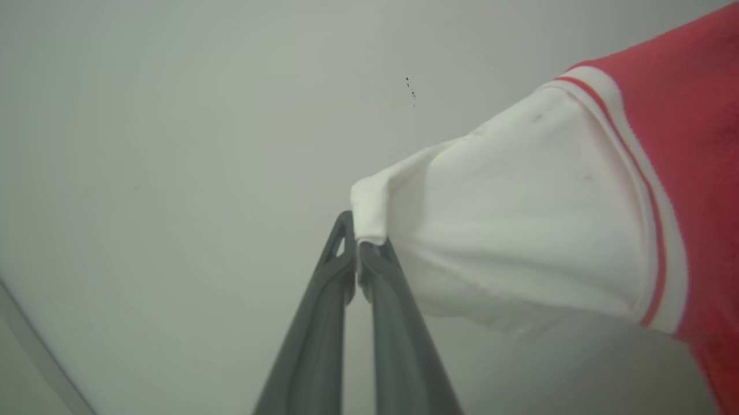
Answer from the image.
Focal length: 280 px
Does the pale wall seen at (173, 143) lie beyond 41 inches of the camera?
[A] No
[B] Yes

A

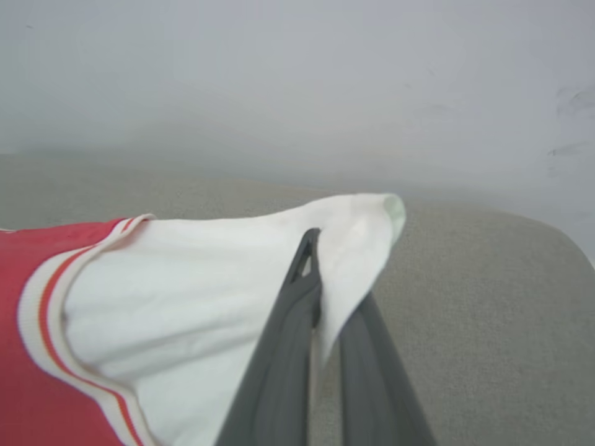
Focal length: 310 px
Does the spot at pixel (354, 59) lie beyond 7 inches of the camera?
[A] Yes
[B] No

A

